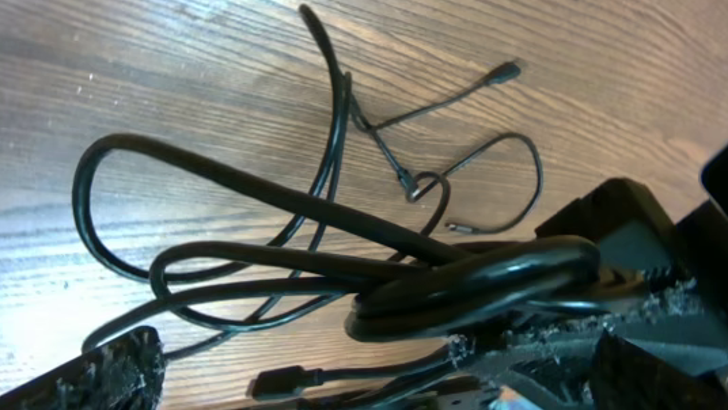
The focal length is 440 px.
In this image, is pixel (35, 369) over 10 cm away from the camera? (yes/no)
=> yes
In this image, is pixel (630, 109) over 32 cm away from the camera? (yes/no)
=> yes
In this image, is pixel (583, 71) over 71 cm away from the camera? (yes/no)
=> no
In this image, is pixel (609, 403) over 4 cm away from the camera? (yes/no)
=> yes
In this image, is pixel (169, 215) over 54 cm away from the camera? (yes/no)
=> no
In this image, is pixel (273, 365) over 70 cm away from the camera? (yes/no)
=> no
